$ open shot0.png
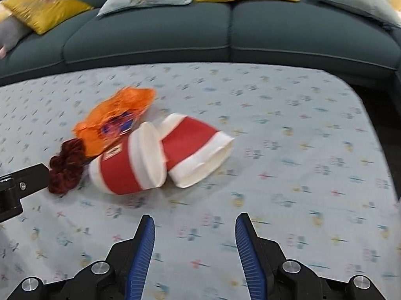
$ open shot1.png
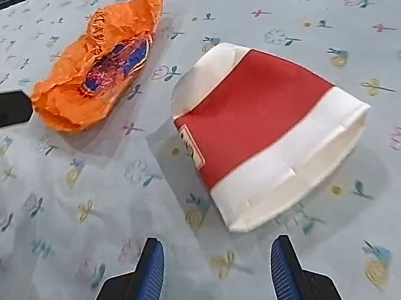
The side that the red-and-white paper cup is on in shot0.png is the left.
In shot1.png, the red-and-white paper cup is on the right.
